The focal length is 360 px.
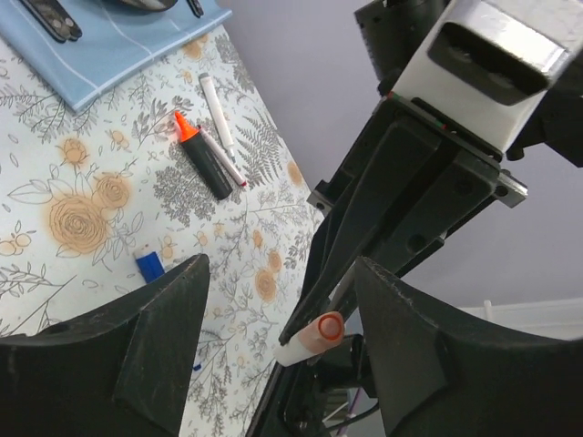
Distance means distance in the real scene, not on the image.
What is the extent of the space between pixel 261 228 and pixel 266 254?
3.3cm

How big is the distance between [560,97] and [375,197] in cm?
11.7

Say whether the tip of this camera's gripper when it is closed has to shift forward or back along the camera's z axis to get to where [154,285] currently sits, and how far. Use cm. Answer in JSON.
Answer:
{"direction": "back", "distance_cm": 4.2}

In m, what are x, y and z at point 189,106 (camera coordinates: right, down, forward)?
(-0.105, -0.128, 0.395)

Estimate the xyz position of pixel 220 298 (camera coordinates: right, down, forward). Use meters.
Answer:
(-0.062, 0.075, 0.349)

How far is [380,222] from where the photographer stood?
0.556ft

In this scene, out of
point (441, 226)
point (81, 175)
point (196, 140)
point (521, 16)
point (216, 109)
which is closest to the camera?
point (521, 16)

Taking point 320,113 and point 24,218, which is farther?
point 320,113

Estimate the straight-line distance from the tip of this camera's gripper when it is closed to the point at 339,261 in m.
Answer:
0.037

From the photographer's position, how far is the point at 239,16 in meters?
0.542

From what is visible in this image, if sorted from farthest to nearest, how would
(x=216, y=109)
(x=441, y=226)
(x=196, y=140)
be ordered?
1. (x=216, y=109)
2. (x=196, y=140)
3. (x=441, y=226)

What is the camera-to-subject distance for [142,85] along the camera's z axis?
0.342 m

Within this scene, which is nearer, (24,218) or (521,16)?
(521,16)

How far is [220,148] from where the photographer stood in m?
0.407

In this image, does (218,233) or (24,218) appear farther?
(218,233)

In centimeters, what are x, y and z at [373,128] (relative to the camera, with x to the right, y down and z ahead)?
(4.2, -4.4, 17.0)

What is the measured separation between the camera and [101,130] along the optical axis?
28.9 centimetres

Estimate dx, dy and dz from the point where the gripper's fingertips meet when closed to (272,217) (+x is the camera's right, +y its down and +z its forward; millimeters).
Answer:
(-14, -24, 326)

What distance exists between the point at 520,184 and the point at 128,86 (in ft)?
1.048

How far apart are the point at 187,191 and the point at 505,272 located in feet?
1.805

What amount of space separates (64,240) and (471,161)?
0.247m

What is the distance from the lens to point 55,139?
0.831 feet

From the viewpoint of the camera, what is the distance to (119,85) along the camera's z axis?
319 mm

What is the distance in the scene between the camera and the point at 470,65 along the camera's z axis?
0.461 feet

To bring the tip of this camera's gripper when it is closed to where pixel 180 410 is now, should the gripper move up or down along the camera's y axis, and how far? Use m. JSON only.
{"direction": "down", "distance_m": 0.043}

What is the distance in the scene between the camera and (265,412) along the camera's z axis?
1.151 ft

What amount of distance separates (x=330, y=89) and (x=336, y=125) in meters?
0.056
